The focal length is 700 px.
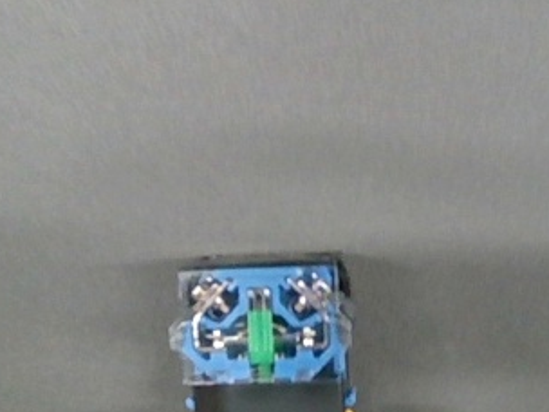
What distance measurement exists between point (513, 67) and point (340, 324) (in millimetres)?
75

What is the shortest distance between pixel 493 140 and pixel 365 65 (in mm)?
36

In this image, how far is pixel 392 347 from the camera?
6.93 inches

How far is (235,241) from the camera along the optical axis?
0.573ft

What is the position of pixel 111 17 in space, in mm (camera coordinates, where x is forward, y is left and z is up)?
(169, 38, 44)

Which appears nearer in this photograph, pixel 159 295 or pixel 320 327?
pixel 320 327

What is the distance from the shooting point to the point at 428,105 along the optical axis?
0.550 ft

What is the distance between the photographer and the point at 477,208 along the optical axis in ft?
0.56

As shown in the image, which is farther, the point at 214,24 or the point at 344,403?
the point at 214,24

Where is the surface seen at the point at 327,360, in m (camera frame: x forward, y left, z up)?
(0.145, -0.011, -0.032)

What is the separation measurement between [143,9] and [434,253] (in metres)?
0.09

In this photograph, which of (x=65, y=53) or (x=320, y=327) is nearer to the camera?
(x=320, y=327)

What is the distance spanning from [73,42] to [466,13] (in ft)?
0.31

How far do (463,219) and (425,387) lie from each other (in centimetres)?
4.5

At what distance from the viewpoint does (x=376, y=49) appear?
0.17 metres

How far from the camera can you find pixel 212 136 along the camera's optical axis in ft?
0.56

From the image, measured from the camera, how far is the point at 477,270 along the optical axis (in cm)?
17.2

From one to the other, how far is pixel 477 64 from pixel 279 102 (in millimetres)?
49

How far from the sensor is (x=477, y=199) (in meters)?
0.17

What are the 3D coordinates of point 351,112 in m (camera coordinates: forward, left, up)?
(0.169, -0.019, 0.022)

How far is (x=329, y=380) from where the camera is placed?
14.5 cm
